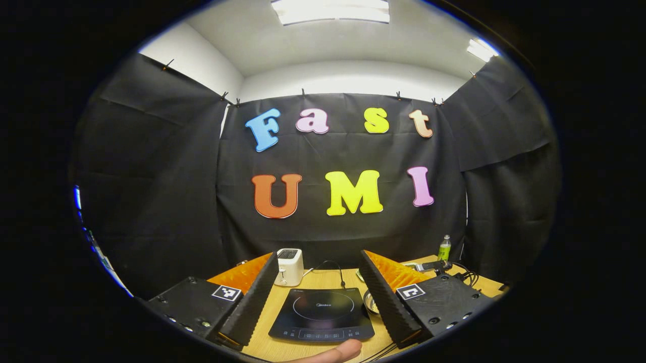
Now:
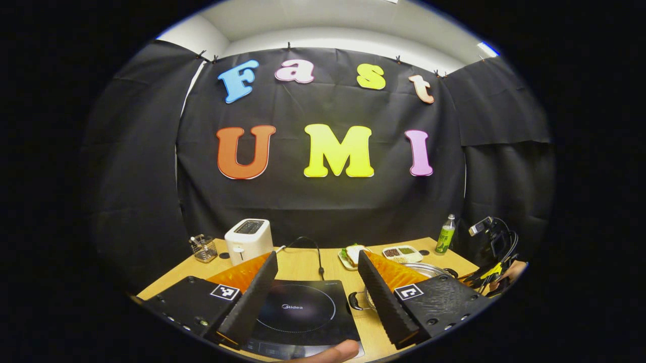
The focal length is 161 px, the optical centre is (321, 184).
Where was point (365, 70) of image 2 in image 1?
[371, 115]
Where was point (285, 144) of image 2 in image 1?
[310, 189]
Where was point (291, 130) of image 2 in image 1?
[314, 177]
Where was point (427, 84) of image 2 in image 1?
[425, 118]
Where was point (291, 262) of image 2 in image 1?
[319, 279]
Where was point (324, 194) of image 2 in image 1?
[344, 228]
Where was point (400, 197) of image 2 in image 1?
[407, 225]
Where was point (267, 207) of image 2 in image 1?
[299, 240]
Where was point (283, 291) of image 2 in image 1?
[317, 297]
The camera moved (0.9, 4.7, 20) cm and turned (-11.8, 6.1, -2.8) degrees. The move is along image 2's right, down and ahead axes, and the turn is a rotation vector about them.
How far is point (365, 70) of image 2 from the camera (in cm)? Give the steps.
Same point in image 1: (371, 115)
Lens distortion: too large to triangulate
Depth by eye ≈ 74.5 cm
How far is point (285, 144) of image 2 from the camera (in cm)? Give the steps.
Same point in image 1: (310, 189)
Lens distortion: too large to triangulate
Depth by eye ≈ 72.4 cm
